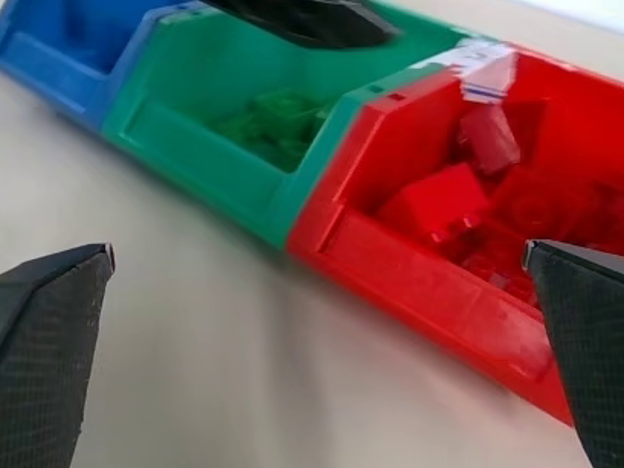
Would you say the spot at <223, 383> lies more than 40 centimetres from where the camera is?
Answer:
No
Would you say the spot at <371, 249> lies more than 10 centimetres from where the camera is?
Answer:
Yes
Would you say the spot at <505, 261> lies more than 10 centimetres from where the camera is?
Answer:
Yes
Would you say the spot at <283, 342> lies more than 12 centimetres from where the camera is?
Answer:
Yes
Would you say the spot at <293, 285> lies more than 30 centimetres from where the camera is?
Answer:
No
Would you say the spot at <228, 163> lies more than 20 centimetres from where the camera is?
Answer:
Yes
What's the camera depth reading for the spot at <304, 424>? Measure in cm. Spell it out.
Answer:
Twenty-one centimetres
